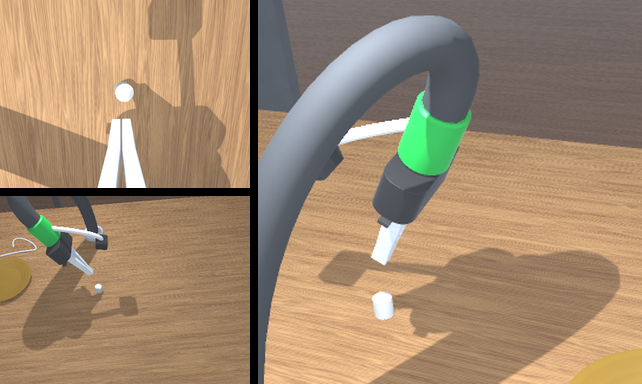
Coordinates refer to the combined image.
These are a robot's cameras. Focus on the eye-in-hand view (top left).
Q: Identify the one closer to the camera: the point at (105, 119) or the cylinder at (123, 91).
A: The cylinder at (123, 91).
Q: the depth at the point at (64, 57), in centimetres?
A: 20.6 cm or so.
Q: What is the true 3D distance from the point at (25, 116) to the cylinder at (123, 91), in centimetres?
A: ~15.4 cm
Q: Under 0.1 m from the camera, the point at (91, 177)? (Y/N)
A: N
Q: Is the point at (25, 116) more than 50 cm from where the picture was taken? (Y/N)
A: N
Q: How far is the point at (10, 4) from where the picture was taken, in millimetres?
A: 186 mm.
